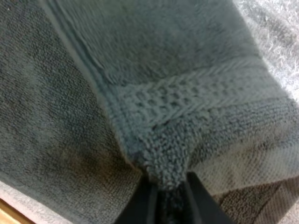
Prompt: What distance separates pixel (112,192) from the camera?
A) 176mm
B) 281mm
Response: A)

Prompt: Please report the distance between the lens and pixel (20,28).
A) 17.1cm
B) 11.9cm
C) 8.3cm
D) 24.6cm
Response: A)

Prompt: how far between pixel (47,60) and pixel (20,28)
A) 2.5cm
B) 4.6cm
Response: A)

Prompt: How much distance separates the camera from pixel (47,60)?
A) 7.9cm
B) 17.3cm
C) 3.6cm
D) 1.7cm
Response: B)

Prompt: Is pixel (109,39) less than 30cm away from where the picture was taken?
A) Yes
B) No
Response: A)

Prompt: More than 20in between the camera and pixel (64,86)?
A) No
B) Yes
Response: A)

